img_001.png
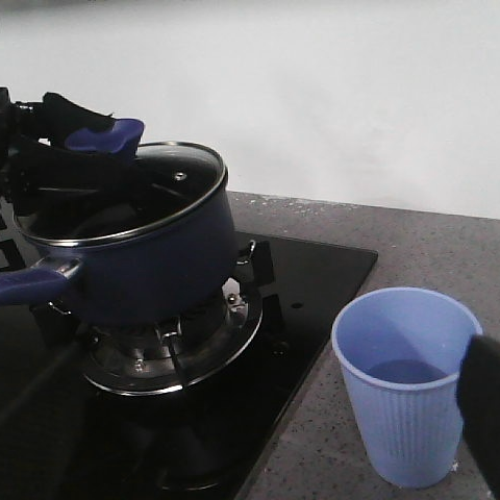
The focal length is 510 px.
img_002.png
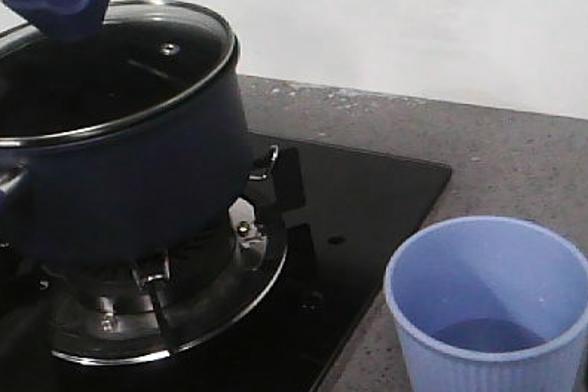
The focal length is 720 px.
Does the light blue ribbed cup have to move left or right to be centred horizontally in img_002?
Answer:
left
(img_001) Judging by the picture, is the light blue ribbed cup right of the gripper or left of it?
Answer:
right
